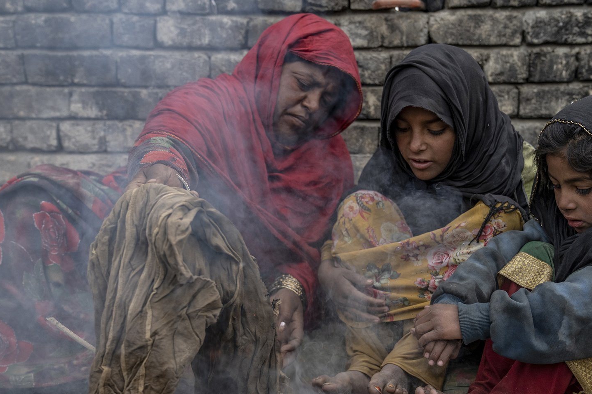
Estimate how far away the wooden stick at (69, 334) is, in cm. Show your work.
Edge pixels: (46, 317), (95, 351)
Physical span ≈ 23.7 cm
Apparent span = √((95 − 46)² + (351 − 317)²) = 60 px
Focal length ≈ 550 px
Depth = focal length × physical span / apparent span = 550 × 23.7 / 60 = 217.2 cm
